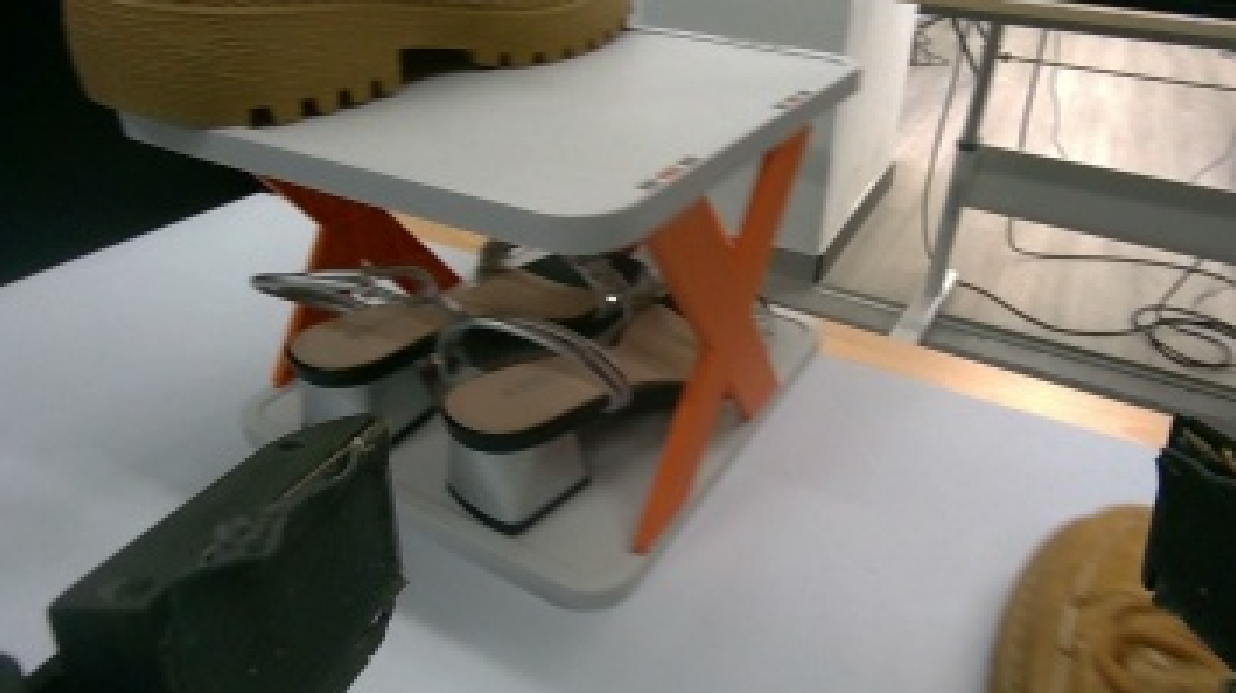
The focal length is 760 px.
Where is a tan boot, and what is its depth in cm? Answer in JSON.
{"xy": [204, 50], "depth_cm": 26.0}
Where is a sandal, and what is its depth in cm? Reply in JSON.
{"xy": [516, 411], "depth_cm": 32.5}
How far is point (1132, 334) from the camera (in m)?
1.774
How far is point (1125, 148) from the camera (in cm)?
216.7
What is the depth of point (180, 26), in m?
0.255
